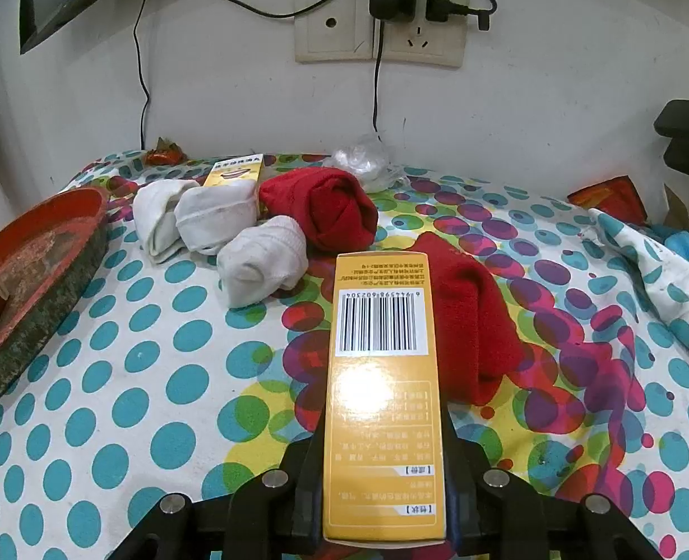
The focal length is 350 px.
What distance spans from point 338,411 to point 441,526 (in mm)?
39

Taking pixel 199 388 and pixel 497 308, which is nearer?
pixel 497 308

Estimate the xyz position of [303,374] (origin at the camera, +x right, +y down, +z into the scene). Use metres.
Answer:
(-0.020, 0.045, 0.161)

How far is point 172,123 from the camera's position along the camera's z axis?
422 millimetres

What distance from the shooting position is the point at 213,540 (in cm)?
6.0

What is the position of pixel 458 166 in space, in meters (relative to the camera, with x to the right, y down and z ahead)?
(0.116, -0.123, 0.336)

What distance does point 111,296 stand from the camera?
8.67 inches

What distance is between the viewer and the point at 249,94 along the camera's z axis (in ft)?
1.193

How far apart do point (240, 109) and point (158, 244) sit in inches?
9.25

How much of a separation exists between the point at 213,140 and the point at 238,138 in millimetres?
44

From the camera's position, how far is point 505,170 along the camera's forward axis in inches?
12.49

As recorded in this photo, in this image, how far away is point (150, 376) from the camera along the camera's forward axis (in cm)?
16.3

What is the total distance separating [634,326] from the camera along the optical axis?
0.508ft

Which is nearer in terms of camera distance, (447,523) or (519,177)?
(447,523)

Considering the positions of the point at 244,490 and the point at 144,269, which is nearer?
the point at 244,490

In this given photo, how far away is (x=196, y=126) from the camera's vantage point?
413mm

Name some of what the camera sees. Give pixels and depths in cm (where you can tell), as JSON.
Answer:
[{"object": "rolled red sock", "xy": [323, 208], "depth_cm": 20.8}, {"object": "dotted cloth", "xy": [133, 410], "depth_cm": 14.6}, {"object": "flat red sock", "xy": [469, 309], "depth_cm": 12.3}, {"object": "red tray", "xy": [49, 292]}, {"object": "long yellow box", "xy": [379, 393], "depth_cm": 8.4}]

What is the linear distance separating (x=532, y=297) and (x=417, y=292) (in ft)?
0.437
